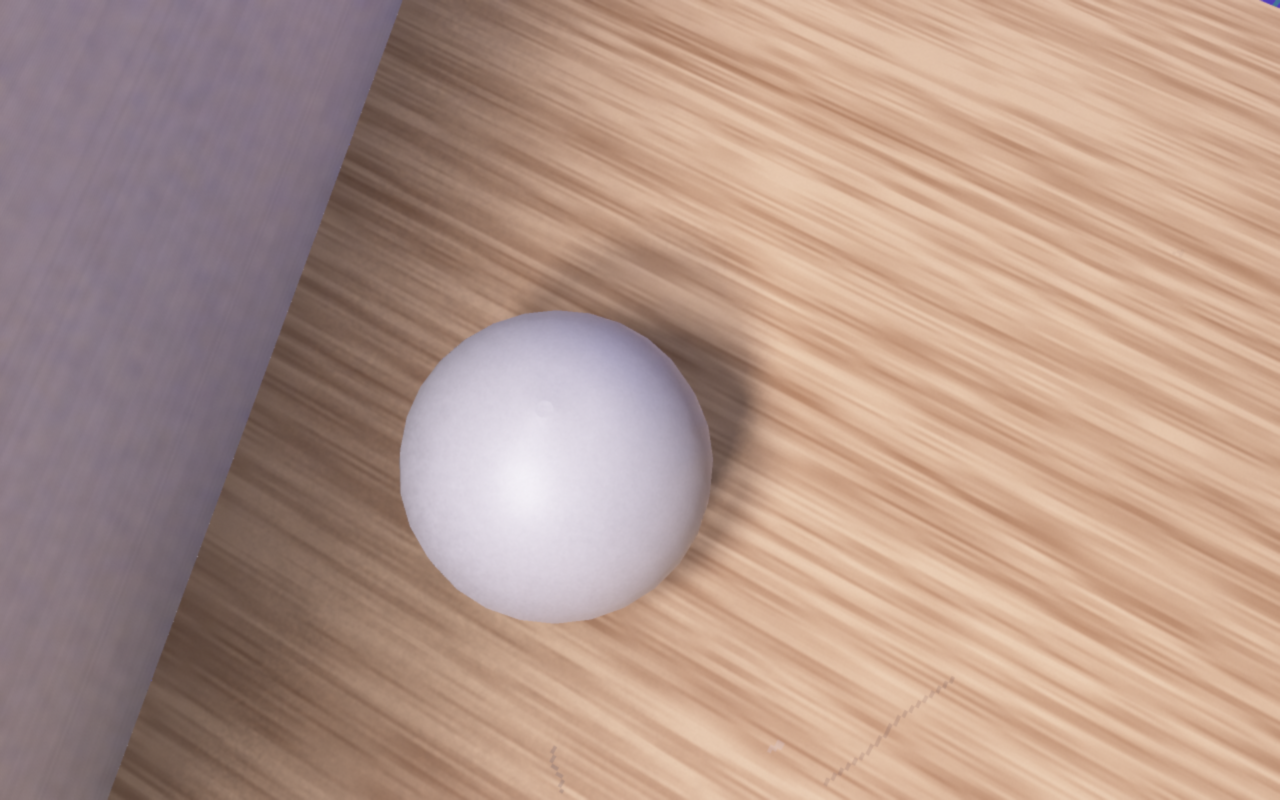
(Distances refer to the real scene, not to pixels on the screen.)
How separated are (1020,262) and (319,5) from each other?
16.2 centimetres

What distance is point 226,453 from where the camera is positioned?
23.3 centimetres

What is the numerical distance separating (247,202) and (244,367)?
0.115 feet

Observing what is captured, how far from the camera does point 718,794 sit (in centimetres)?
21.2

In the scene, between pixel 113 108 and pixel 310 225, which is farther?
pixel 310 225

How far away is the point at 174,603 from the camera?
0.733 ft

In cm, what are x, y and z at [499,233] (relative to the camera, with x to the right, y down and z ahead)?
(-3.2, -3.8, 25.7)

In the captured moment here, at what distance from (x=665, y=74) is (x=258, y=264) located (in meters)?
0.107

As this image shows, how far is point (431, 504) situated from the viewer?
0.186 metres

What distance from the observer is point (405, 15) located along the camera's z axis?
0.280 m

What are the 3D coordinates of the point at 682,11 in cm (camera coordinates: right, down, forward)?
(1.1, -9.7, 28.0)

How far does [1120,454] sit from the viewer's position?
0.236 m

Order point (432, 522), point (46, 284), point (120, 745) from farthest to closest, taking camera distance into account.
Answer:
point (120, 745)
point (432, 522)
point (46, 284)

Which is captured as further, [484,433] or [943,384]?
[943,384]

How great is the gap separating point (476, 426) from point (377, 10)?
0.134 meters

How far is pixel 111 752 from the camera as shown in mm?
210

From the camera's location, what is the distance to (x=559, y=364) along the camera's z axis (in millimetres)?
184
